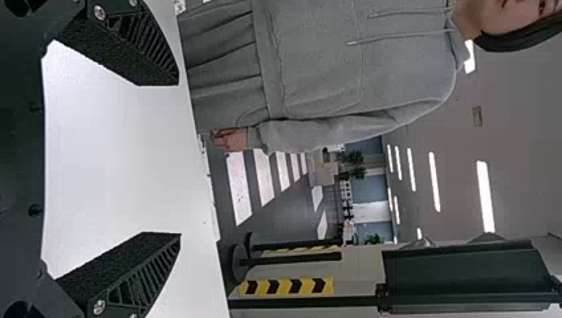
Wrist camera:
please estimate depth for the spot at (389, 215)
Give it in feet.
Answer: 43.5
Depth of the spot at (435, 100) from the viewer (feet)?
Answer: 2.4
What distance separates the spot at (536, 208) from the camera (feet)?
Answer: 8.8
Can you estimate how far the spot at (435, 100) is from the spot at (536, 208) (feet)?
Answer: 9.3
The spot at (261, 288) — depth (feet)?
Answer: 7.8
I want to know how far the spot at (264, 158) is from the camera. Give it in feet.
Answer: 11.8
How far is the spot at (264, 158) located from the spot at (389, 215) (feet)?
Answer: 36.8
